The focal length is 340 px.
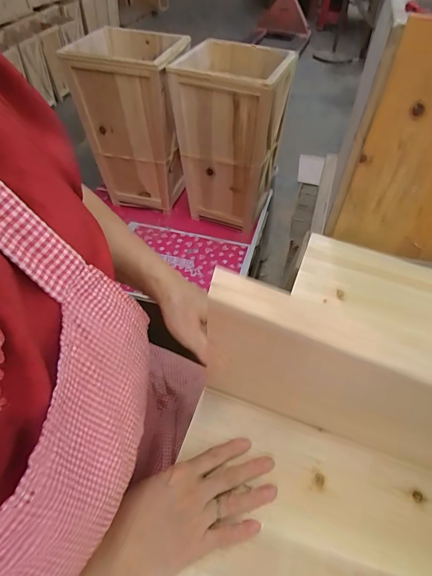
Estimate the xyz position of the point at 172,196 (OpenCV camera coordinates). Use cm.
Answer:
(-14.3, -30.3, 113.5)

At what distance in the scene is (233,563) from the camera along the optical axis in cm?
33.9

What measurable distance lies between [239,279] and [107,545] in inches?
10.43

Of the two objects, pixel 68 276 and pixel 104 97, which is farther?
pixel 104 97

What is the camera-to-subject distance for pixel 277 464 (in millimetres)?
395

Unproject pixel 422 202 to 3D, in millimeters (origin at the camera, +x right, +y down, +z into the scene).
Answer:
(348, -144, 551)

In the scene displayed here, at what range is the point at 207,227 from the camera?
1.096 m

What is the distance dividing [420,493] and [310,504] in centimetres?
12.7

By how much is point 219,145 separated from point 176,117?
12.7 centimetres

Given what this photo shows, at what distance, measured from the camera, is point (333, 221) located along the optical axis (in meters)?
0.663

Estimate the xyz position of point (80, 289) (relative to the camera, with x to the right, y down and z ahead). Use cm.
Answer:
(-9.6, 0.1, 24.8)

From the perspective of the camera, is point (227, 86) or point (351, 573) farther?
point (227, 86)

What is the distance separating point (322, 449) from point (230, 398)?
12.7cm

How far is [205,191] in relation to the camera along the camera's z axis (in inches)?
40.46

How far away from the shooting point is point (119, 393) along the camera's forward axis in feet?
0.885

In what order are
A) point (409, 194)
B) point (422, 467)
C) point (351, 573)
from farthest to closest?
point (409, 194), point (422, 467), point (351, 573)

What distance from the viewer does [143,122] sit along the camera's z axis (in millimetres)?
892

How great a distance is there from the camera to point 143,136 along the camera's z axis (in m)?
0.924

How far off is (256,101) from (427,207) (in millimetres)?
437

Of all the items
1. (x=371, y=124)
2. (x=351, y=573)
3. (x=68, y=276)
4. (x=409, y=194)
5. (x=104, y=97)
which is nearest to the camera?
(x=68, y=276)

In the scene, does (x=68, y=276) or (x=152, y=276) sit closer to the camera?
(x=68, y=276)

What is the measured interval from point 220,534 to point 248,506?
0.038 m

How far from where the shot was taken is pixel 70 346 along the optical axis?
0.235m
